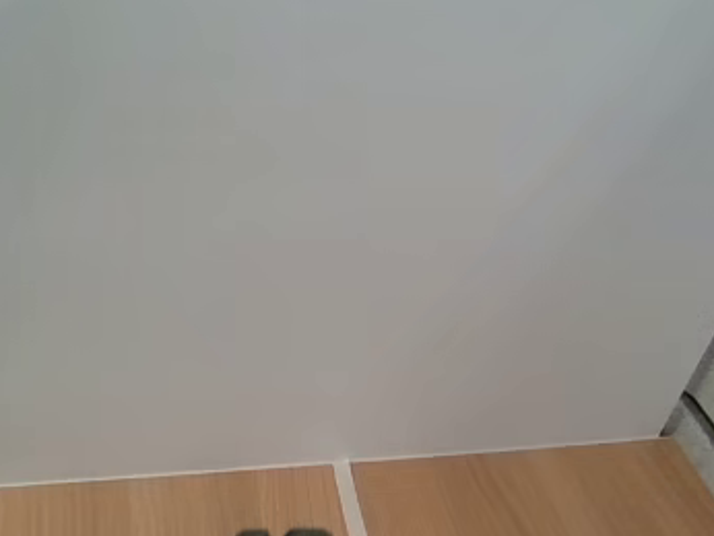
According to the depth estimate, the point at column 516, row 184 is 44.5 cm from the camera.
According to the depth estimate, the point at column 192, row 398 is 49.4 cm from the camera.
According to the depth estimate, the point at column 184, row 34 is 36.0 cm from the camera.
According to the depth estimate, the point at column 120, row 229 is 41.2 cm from the camera.
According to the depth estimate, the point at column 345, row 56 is 38.0 cm from the camera.
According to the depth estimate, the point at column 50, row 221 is 40.1 cm from the camera.
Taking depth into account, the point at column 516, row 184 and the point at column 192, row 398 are 23.4 cm apart.
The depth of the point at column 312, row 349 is 49.0 cm.
